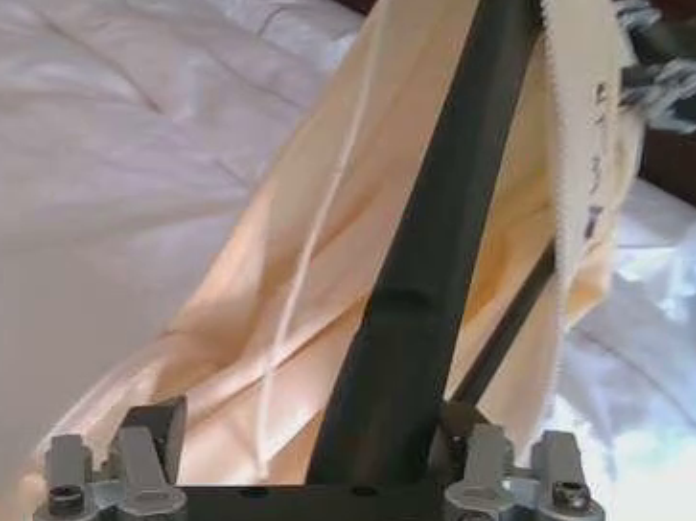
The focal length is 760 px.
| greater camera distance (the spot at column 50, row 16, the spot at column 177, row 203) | spot at column 50, row 16 |
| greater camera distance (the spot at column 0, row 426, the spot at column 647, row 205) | spot at column 647, row 205 |
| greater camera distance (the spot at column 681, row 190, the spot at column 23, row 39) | spot at column 681, row 190 |
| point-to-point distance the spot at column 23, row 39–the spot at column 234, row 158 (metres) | 0.410 |
